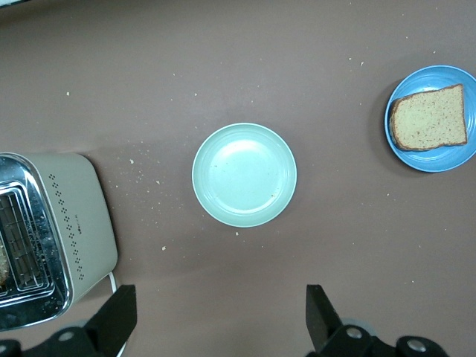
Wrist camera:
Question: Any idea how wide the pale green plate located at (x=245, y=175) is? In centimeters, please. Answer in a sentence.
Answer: The width of the pale green plate located at (x=245, y=175) is 20.0 centimeters.

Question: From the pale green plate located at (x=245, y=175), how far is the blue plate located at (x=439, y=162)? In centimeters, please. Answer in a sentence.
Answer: The pale green plate located at (x=245, y=175) and the blue plate located at (x=439, y=162) are 37.7 centimeters apart.

